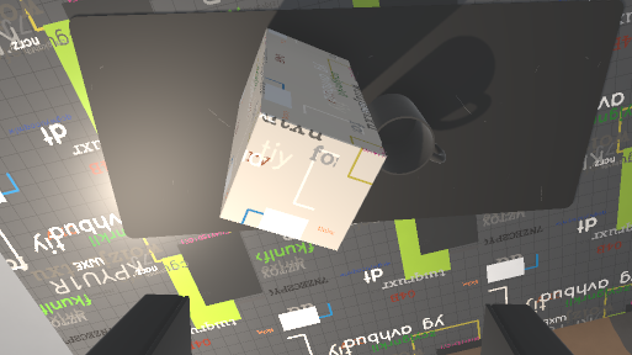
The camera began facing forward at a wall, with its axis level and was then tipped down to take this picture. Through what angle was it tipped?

around 60 degrees

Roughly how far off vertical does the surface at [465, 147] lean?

around 90 degrees

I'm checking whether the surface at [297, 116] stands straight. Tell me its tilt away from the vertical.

around 0 degrees

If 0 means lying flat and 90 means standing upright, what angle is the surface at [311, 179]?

around 0 degrees

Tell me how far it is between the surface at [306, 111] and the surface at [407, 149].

around 249 millimeters

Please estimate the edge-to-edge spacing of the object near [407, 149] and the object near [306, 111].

around 41 millimeters

